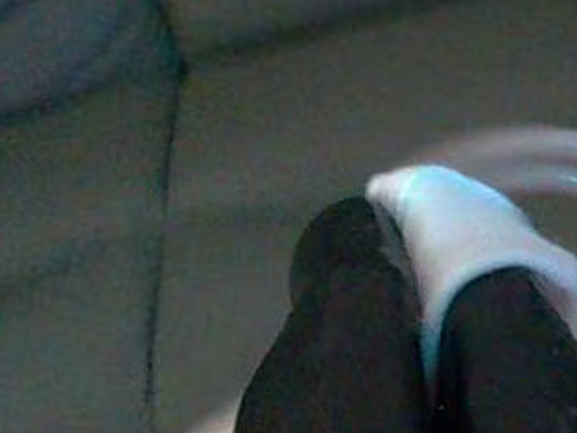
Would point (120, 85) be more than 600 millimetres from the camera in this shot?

yes

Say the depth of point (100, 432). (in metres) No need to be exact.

I'd say 0.51 metres.

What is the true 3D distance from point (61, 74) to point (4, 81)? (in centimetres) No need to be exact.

Best guess: 6 centimetres.

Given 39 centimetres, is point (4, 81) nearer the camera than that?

no

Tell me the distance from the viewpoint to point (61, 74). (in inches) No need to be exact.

About 34 inches.

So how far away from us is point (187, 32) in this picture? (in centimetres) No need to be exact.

Somewhere near 86 centimetres.

